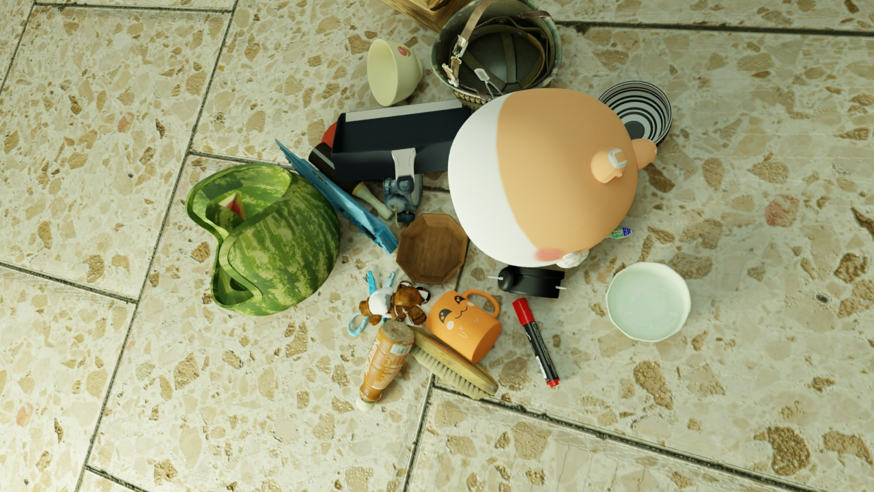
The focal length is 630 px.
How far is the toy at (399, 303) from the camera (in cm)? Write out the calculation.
Opposite edges: (359, 302), (428, 301)
Actual size ≈ 11.6 cm
Size in the image = √((428 − 359)² + (302 − 301)²) = 69 px
Distance = focal length × actual size / size in the image = 630 × 11.6 / 69 = 105.9 cm
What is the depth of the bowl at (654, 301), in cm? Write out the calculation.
Opposite edges: (605, 301), (691, 301)
Actual size ≈ 12.6 cm
Size in the image = 691 − 605 = 86 px
Distance = focal length × actual size / size in the image = 630 × 12.6 / 86 = 92.3 cm
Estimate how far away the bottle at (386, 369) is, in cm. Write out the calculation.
Opposite edges: (403, 322), (360, 409)
Actual size ≈ 15.8 cm
Size in the image = √((403 − 360)² + (409 − 322)²) = 97 px
Distance = focal length × actual size / size in the image = 630 × 15.8 / 97 = 102.6 cm
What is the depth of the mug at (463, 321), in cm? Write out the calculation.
Opposite edges: (437, 300), (494, 343)
Actual size ≈ 11.6 cm
Size in the image = √((494 − 437)² + (343 − 300)²) = 71 px
Distance = focal length × actual size / size in the image = 630 × 11.6 / 71 = 102.9 cm
